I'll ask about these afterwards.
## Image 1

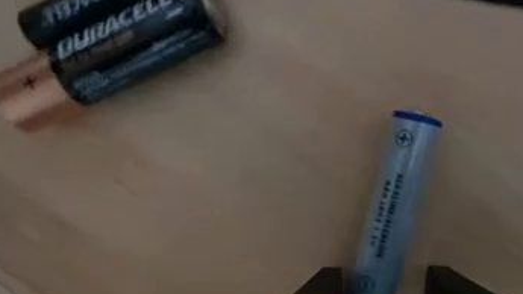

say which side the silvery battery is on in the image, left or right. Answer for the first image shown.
Right.

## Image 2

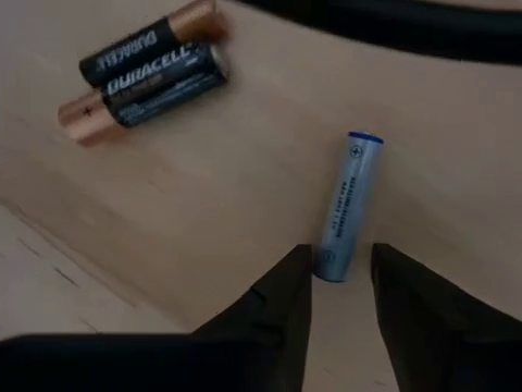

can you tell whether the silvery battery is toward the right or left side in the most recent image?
Right.

